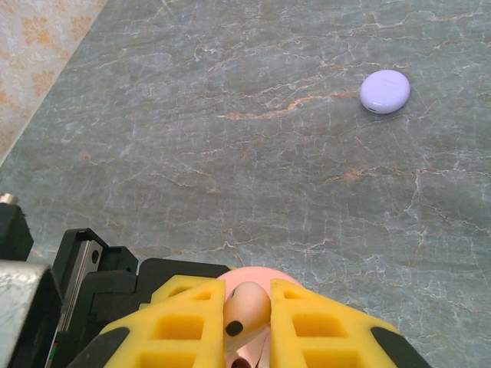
Image vertical correction to aim the jaws at the closed lilac round plastic case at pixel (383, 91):
up
hand lateral shift for the closed lilac round plastic case (centimeters):
right: 14.1
Euclidean distance to the pale pink stemmed plastic earbud from fingertips (centimeters):
1.2
